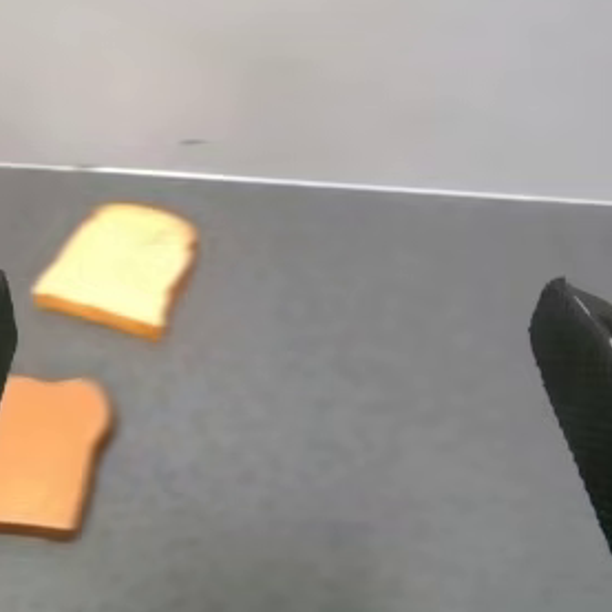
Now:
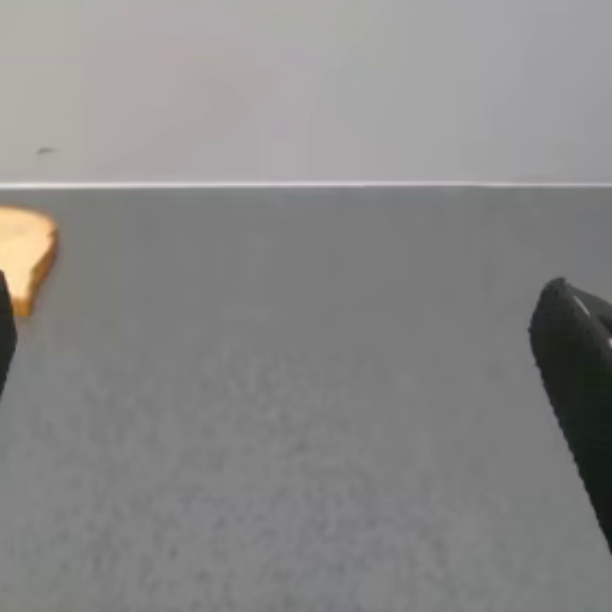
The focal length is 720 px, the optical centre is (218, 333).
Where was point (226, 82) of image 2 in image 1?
[393, 86]
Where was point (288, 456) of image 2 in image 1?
[406, 542]
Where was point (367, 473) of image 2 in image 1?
[486, 576]
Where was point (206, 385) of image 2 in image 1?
[331, 445]
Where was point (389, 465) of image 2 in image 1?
[511, 569]
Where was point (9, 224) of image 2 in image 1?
[148, 230]
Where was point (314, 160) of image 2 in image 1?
[478, 170]
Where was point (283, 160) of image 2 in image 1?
[444, 168]
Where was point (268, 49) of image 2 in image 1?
[447, 55]
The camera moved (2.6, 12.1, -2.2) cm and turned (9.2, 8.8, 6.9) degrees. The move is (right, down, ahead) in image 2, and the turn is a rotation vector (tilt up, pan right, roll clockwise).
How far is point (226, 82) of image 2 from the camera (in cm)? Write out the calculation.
Match in image 1: (393, 86)
Lens distortion: small
Without the rotation = (393, 86) rotated by (-9.2, -8.8, -6.9) degrees = (252, 202)
Disparity in y = 202 - 82 = 120 px
Pixels from centre = 202 - 333 = -131 px
Depth = (focal length * move down - pixels from centre * move ahead) / disparity = (720 * 12.1 - (-131) * (-2.2)) / 120 = (8712 - 288.2) / 120 = 8423.8 / 120 = 70.2 cm
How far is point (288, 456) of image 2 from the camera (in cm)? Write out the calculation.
Match in image 1: (406, 542)
Lens distortion: small
Without the rotation = (406, 542) rotated by (-9.2, -8.8, -6.9) degrees = (330, 647)
Disparity in y = 647 - 456 = 191 px
Pixels from centre = 647 - 333 = 314 px
Depth = (focal length * move down - pixels from centre * move ahead) / disparity = (720 * 12.1 - 314 * (-2.2)) / 191 = (8712 - (-690.8)) / 191 = 9402.8 / 191 = 49.2 cm
